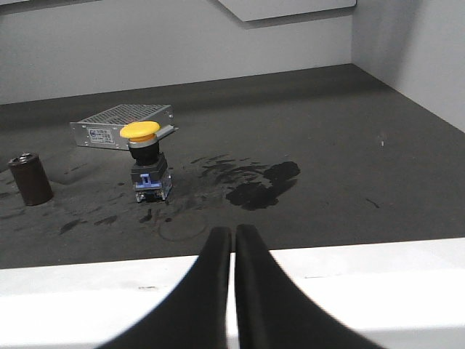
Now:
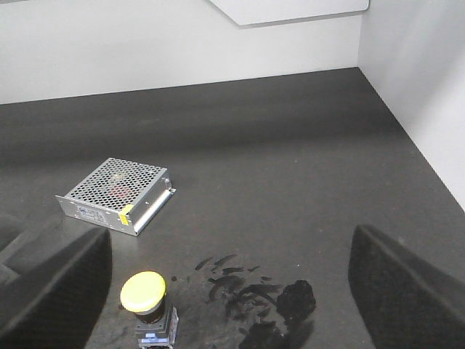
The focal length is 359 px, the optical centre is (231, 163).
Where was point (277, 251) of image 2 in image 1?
[268, 150]
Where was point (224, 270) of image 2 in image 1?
[217, 161]
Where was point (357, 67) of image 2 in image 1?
[352, 63]
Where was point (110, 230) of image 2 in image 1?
[116, 150]
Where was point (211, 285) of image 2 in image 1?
[204, 169]
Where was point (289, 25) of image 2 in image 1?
[288, 24]
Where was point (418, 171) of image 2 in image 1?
[402, 105]
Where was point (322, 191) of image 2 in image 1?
[312, 120]
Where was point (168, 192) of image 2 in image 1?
[171, 127]
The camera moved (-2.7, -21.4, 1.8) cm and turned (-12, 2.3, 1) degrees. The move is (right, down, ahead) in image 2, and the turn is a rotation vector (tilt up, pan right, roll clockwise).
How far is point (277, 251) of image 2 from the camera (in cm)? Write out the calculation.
In image 1: (268, 150)
Lens distortion: small
Without the rotation = (268, 150) rotated by (12, -2.3, -1) degrees = (253, 73)
Shift in y = 73 - 251 = -178 px
Pixels from centre = 73 - 163 = -90 px
Depth = (focal length · move down - pixels from centre · move ahead) / shift = (359 · (-21.4) - (-90) · 1.8) / (-178) = (-7682.6 - (-162)) / (-178) = -7520.6 / (-178) = 42.3 cm
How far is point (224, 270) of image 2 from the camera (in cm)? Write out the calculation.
In image 1: (217, 161)
Lens distortion: small
Without the rotation = (217, 161) rotated by (12, -2.3, -1) degrees = (201, 85)
Shift in y = 85 - 270 = -185 px
Pixels from centre = 85 - 163 = -78 px
Depth = (focal length · move down - pixels from centre · move ahead) / shift = (359 · (-21.4) - (-78) · 1.8) / (-185) = (-7682.6 - (-140.4)) / (-185) = -7542.2 / (-185) = 40.8 cm
